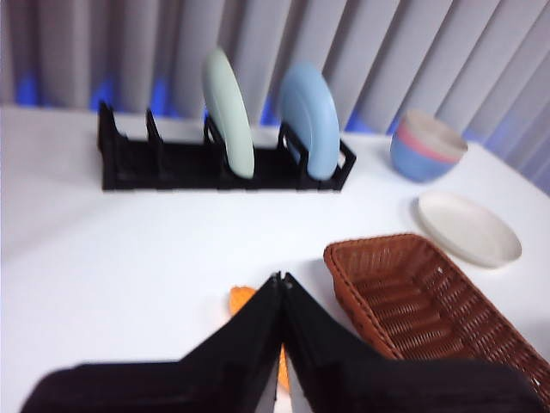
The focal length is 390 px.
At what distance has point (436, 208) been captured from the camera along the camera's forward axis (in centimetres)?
75.8

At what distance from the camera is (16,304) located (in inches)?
14.96

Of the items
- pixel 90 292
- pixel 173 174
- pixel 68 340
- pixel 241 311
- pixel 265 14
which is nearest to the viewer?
pixel 241 311

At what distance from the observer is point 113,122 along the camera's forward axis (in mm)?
533

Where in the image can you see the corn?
(242, 299)

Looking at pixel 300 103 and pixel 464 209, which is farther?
pixel 464 209

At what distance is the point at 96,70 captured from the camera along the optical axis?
0.65 metres

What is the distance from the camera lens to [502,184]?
98.3cm

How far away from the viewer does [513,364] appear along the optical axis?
0.44 metres

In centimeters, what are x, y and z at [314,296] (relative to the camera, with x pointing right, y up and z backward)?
(4.3, -11.4, -50.0)

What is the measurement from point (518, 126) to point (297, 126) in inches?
34.65

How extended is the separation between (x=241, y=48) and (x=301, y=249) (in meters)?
0.40

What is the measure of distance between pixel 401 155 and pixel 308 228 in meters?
0.32

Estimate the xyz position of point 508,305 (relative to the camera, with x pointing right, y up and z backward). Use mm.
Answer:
(347, -151, -600)

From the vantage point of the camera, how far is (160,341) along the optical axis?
395mm

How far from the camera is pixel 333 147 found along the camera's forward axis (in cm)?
60.3

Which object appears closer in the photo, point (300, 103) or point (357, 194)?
point (300, 103)

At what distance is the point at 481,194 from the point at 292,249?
568 mm
